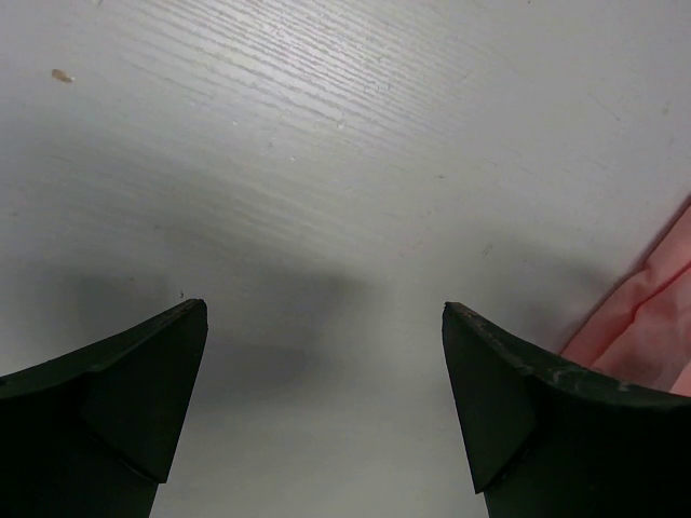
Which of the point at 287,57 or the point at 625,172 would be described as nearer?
the point at 287,57

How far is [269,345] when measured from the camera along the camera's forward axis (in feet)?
0.671

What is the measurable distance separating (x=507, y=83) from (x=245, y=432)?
8.37 inches

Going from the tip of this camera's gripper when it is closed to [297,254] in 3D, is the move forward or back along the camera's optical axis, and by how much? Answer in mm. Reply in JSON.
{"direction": "forward", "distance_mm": 44}

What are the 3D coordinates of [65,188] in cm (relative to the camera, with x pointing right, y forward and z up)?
(-10.4, 16.1, 2.9)

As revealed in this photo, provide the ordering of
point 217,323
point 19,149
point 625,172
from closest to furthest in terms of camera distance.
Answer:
1. point 19,149
2. point 217,323
3. point 625,172

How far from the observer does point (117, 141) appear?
0.161 meters

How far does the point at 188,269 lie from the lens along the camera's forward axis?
183 millimetres

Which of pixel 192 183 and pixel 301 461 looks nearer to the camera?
pixel 192 183

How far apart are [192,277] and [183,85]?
3.07 inches

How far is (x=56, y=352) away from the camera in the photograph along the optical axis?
0.179 metres

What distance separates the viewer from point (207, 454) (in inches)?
8.45

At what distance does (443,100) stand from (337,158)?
0.055 m

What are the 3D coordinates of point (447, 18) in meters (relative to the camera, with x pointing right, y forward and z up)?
(0.047, 0.179, 0.104)

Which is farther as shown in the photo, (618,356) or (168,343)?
(618,356)

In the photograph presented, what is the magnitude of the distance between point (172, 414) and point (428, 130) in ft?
0.505

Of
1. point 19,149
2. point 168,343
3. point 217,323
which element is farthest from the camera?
point 217,323

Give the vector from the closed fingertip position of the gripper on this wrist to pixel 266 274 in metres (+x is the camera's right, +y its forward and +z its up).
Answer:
(-0.027, 0.044, 0.011)

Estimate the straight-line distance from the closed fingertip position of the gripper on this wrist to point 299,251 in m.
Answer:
0.051

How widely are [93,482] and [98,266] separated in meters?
0.110

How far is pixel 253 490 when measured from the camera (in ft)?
0.752

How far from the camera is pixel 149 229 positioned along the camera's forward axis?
17.4 cm

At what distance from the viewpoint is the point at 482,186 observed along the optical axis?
0.682 feet

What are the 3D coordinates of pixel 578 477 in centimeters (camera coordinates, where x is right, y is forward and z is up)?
(3.8, 6.6, -3.4)

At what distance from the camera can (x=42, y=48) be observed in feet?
0.479

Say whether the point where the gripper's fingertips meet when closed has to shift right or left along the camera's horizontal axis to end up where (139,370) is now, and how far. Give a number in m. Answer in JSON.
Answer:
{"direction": "left", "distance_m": 0.043}

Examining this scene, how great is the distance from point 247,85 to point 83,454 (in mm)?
138
